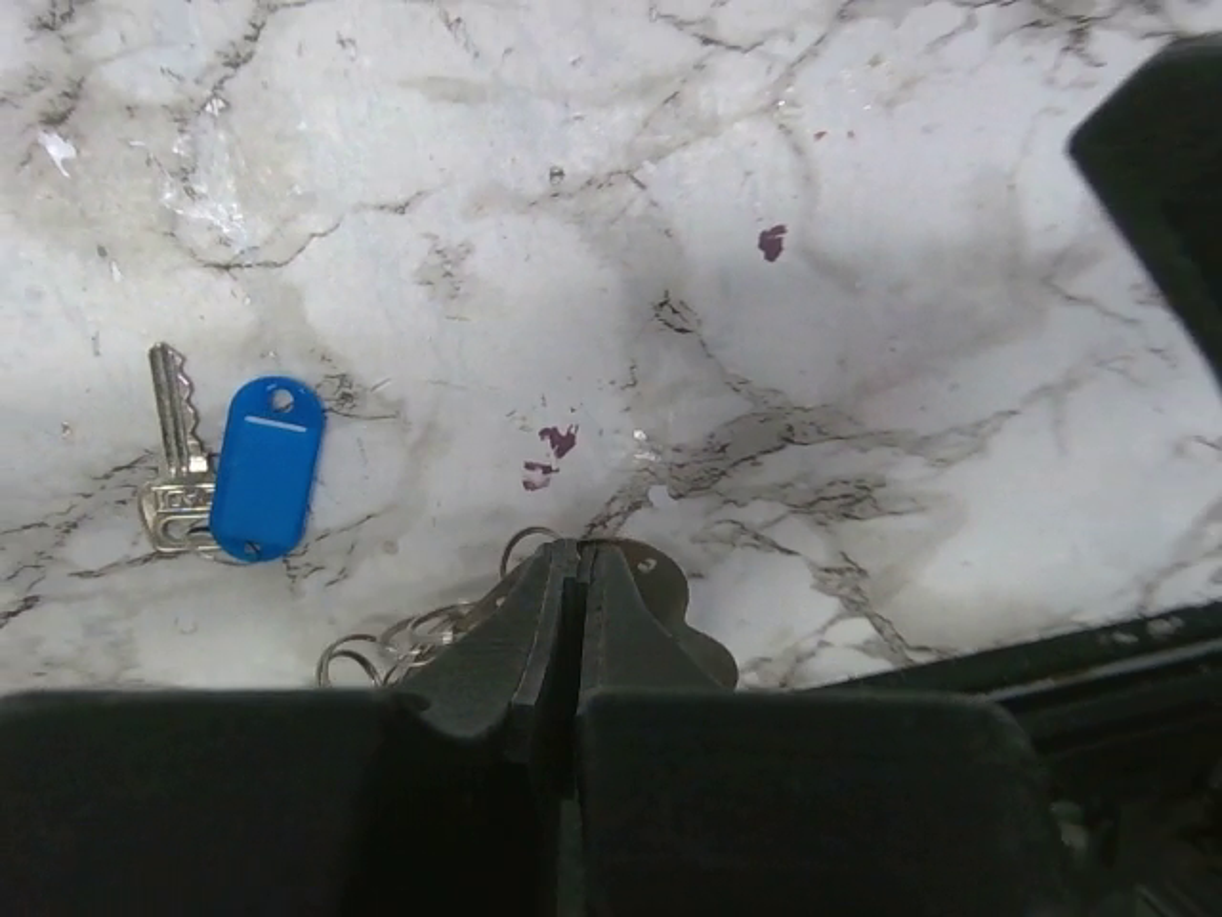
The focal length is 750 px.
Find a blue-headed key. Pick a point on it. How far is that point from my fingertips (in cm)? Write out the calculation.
Where the fingertips would meet: at (583, 563), depth ~ 14.9 cm
Blue-headed key: at (273, 428), depth ~ 18.7 cm
Ahead = object depth - fingertip depth = 18.7 - 14.9 = 3.8 cm
Right of the fingertips ~ -7.9 cm
Down from the fingertips ~ -2.9 cm
Distance = sqrt(ahead**2 + right**2 + down**2) = sqrt(3.8**2 + (-7.9)**2 + (-2.9)**2) = 9.2 cm
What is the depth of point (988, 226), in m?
0.215
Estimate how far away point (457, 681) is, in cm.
8.0
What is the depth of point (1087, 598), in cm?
25.7
